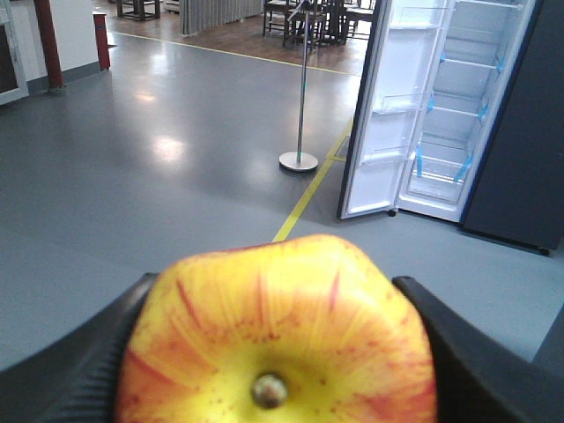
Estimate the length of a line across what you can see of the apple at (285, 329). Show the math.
Physical size ≈ 5.9 cm
Edge pixels: (134, 329), (424, 329)
Apparent size = 424 − 134 = 290 px
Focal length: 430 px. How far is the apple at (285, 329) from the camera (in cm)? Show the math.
Depth = focal length × physical size ÷ apparent size = 430 × 5.9 ÷ 290 = 8.7 cm
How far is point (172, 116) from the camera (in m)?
3.627
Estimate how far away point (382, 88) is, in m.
2.009
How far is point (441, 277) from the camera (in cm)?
207.7
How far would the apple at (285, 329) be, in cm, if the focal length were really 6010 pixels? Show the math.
Depth = focal length × physical size ÷ apparent size = 6010 × 5.9 ÷ 290 = 122.3 cm
